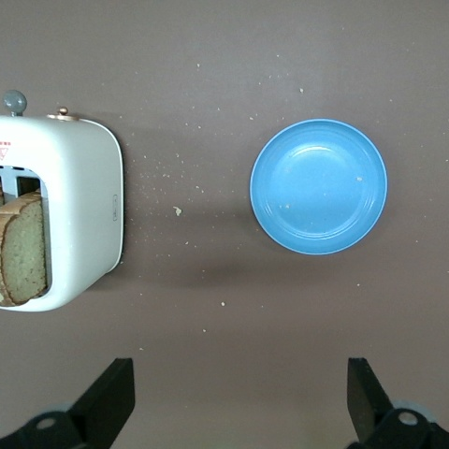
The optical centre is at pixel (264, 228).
<question>Provide the 3D position vector of the white toaster in the camera's frame, axes x right, y down, z forward, in mm.</question>
<answer>(-217, -79, 386)</answer>
<question>Please determine the vector pointing from the gripper's fingertips to the outer bread slice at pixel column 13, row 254, with components in mm along the camera axes (x right, y down, z forward).</question>
<answer>(-235, -37, 186)</answer>
